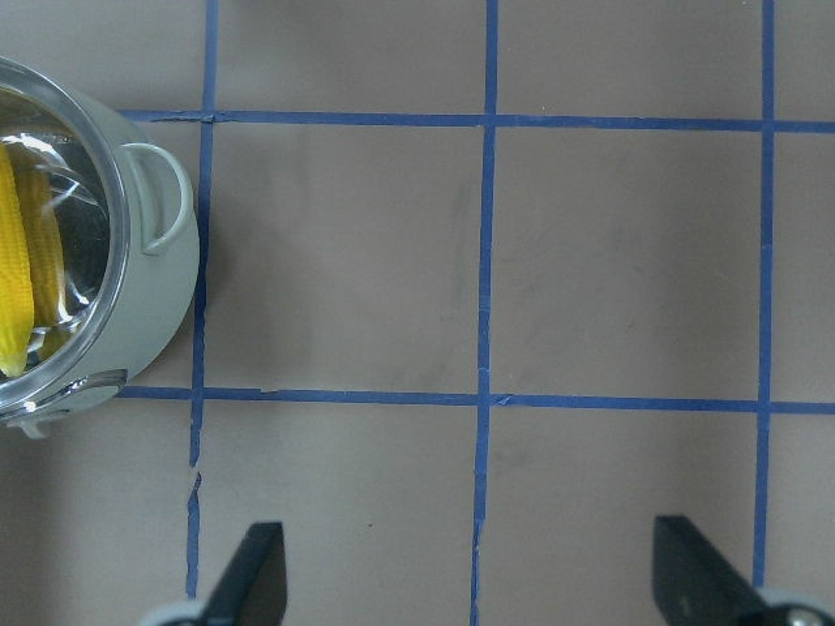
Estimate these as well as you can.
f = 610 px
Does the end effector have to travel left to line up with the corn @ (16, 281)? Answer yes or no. Yes.
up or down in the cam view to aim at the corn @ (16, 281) It's up.
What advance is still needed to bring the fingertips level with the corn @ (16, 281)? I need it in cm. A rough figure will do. Approximately 29 centimetres.
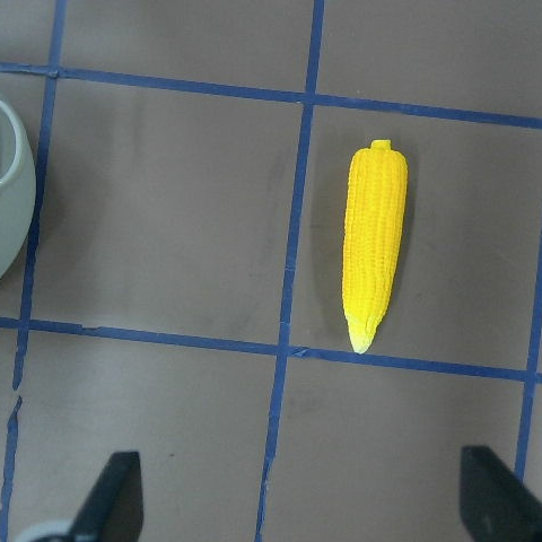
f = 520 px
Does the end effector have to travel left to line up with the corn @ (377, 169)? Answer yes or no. No.
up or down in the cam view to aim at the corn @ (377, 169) It's up.
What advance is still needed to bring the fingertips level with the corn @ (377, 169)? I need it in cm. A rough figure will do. Approximately 31 centimetres.
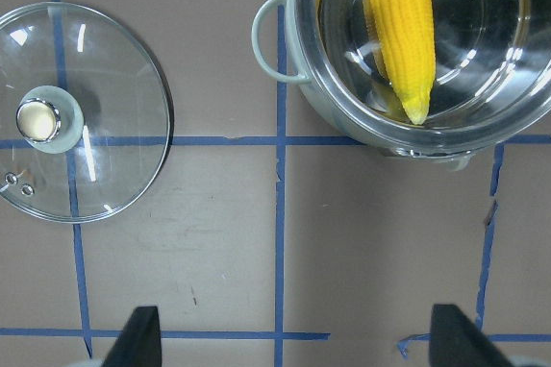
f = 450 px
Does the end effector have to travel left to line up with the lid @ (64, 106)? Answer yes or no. Yes.
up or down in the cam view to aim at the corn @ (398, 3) It's up.
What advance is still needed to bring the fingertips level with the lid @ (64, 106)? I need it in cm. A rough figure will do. Approximately 31 centimetres.
